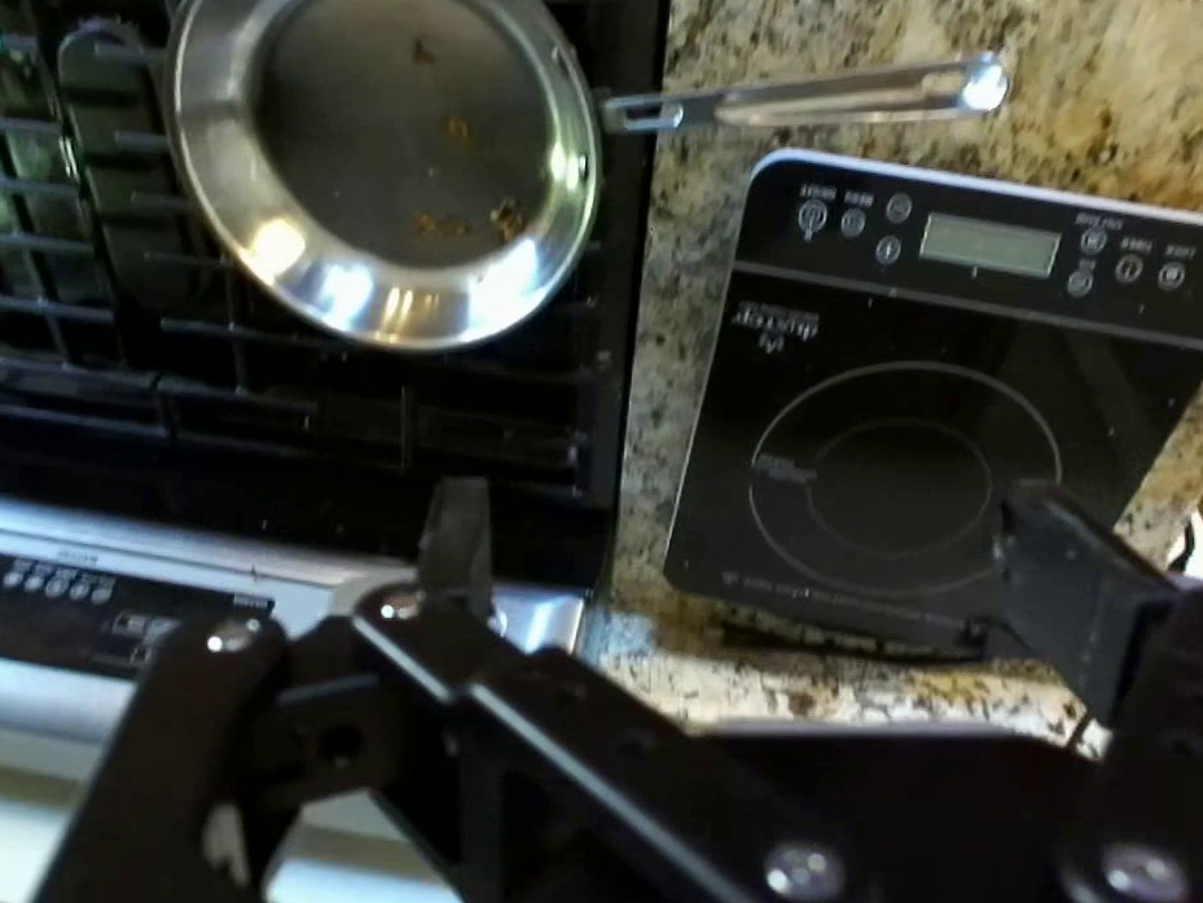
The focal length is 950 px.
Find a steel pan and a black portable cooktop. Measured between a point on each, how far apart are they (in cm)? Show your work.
Steel pan: at (411, 127), depth ≈ 60.5 cm
Black portable cooktop: at (904, 465), depth ≈ 64.7 cm
Difference in the image plane ≈ 39.4 cm
Depth difference = 64.7 - 60.5 = 4.2 cm
Total distance = √(difference in the image plane² + depth difference²) = √(39.4² + 4.2²) = 39.6 cm
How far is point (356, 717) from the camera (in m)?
0.114
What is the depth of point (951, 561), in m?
0.690
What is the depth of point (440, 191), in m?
0.627
